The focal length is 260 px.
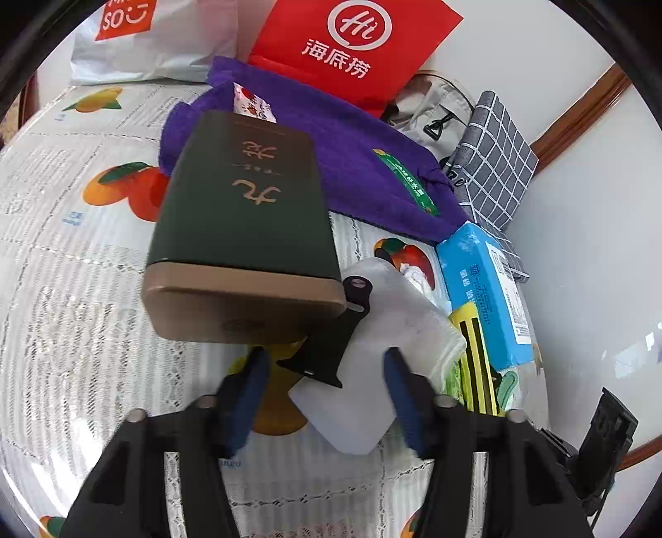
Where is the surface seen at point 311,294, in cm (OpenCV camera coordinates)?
(-0.6, 0.3, 9.3)

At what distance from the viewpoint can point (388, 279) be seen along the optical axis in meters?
0.176

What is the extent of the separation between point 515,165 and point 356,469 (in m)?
0.580

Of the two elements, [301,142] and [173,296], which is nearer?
[173,296]

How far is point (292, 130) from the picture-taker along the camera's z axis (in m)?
0.138

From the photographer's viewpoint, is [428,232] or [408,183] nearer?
[428,232]

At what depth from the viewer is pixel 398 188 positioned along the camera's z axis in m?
0.289

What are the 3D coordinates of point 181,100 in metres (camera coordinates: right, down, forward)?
(-0.164, -0.210, 0.191)

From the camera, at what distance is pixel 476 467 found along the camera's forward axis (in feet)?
0.565

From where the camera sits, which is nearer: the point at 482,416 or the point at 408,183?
the point at 482,416

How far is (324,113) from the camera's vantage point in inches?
11.58

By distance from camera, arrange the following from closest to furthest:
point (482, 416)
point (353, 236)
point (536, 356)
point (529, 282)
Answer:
point (482, 416) < point (353, 236) < point (536, 356) < point (529, 282)

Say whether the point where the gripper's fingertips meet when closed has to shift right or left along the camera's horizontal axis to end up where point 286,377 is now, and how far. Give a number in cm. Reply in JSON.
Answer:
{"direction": "left", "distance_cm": 2.2}

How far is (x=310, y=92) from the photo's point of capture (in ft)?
0.890

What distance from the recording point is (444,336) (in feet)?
0.422

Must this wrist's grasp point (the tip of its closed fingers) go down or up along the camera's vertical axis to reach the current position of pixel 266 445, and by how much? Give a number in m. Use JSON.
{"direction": "down", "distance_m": 0.048}

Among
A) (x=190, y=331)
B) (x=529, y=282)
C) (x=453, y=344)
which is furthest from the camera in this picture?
(x=529, y=282)

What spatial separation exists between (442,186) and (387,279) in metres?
0.248

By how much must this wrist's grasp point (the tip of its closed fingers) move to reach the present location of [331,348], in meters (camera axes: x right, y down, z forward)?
(0.003, -0.003, 0.000)

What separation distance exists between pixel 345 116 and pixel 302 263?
31.9 cm

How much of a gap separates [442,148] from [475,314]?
1.156 feet

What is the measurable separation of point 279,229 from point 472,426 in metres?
0.099

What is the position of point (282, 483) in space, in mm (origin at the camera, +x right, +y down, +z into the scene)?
(-24, 103, 104)

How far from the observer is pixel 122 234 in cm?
11.7

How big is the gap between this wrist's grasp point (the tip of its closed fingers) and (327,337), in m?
0.009

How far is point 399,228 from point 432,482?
0.742ft

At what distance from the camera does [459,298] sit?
24.0 centimetres
